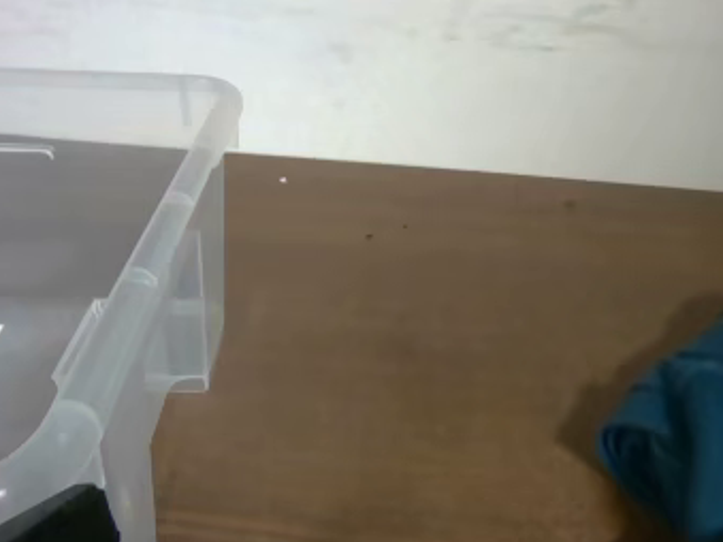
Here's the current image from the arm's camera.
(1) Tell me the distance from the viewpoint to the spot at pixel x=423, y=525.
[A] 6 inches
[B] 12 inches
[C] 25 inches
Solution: [B] 12 inches
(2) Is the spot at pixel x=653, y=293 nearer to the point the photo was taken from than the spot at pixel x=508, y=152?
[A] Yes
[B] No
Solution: [A] Yes
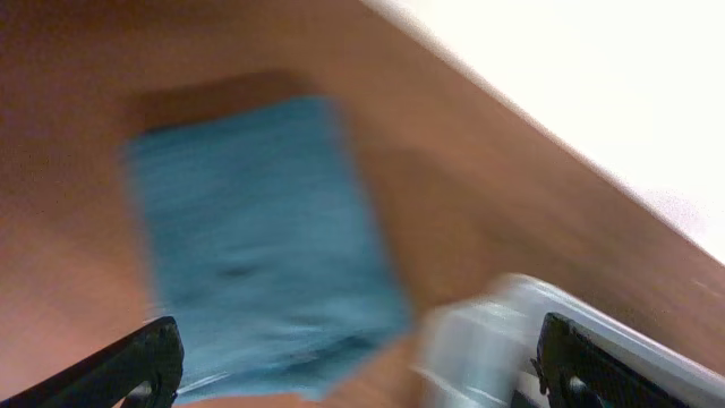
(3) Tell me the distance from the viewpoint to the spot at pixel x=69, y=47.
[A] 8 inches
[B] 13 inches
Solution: [B] 13 inches
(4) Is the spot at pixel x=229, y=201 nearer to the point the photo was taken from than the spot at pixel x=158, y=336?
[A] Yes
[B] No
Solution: [B] No
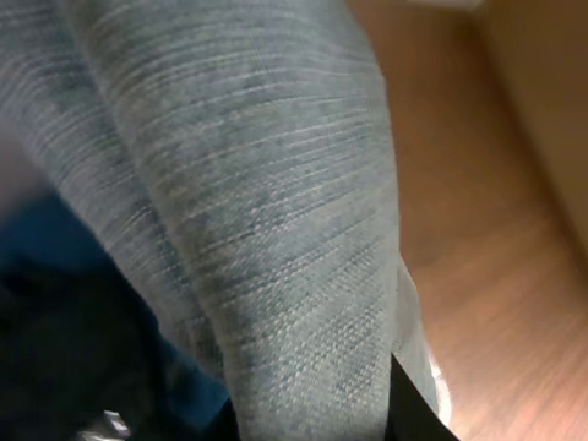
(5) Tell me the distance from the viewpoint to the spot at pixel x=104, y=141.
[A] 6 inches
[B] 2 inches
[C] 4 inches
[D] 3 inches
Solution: [D] 3 inches
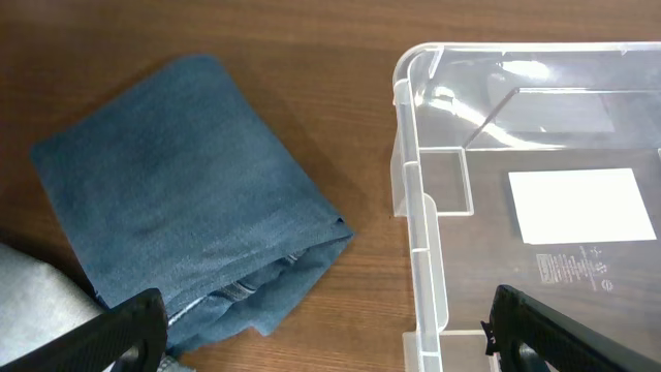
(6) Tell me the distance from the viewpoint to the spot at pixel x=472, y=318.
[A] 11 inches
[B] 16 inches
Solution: [A] 11 inches
